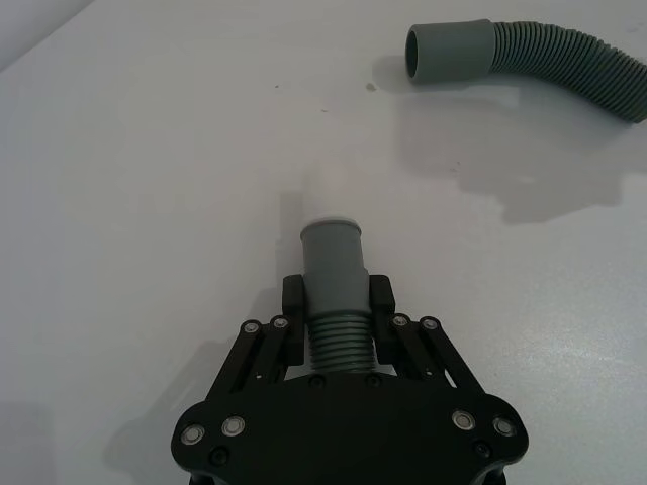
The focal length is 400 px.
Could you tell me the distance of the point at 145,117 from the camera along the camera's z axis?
210 mm

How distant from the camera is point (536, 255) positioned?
0.179 metres

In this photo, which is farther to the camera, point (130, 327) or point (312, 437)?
point (130, 327)

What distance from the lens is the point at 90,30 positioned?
24.3 centimetres

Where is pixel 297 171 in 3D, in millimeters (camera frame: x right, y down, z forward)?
(-12, -36, 198)

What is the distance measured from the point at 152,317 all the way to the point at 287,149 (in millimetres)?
103

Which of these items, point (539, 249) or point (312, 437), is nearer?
point (312, 437)

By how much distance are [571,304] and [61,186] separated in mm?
243

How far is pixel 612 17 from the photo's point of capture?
24.9 centimetres

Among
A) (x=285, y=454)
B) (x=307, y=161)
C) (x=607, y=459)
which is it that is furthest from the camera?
(x=307, y=161)

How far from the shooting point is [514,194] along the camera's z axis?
0.191 metres

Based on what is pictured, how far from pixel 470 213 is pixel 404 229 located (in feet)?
0.108

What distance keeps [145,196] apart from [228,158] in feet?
0.145

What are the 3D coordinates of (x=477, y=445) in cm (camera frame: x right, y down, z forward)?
(3.8, 4.9, 9.6)

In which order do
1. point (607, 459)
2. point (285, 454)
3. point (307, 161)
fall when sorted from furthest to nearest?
point (307, 161) > point (607, 459) > point (285, 454)

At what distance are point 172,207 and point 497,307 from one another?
153 millimetres

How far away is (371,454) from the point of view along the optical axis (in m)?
0.089

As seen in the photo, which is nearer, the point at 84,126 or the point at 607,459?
the point at 607,459

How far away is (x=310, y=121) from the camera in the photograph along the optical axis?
209mm

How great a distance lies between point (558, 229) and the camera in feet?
0.606

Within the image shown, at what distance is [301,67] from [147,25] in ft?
0.345

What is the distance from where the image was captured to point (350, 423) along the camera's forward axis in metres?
0.096

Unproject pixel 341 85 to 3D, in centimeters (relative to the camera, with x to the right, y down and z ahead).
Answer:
(1.0, -8.8, 22.0)
